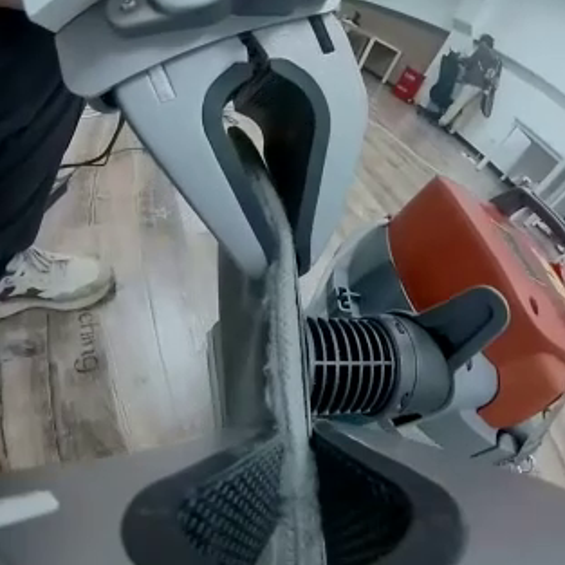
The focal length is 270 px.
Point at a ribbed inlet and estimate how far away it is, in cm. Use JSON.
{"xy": [351, 352], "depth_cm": 12.2}
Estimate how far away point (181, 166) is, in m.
0.09
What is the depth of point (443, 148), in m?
2.39
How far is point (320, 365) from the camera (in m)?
0.12
